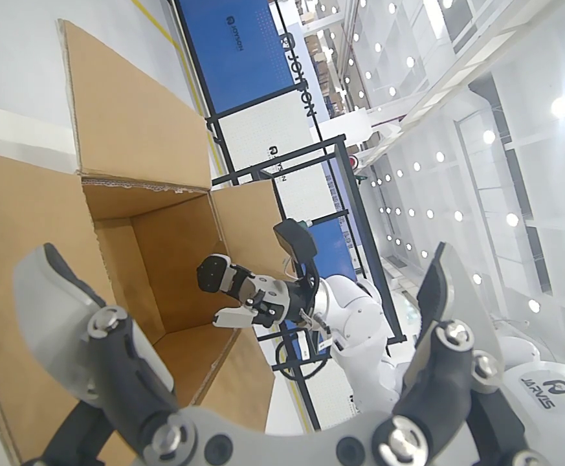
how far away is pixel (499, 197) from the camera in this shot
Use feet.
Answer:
About 16.1 ft
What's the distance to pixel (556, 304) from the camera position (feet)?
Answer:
About 14.5 ft
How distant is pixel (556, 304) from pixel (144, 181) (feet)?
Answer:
About 19.8 ft
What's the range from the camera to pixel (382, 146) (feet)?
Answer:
About 20.8 ft
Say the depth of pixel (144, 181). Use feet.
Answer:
About 1.0 ft
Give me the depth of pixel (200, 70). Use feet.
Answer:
About 10.8 ft
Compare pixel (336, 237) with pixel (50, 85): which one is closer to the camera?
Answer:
Pixel (50, 85)
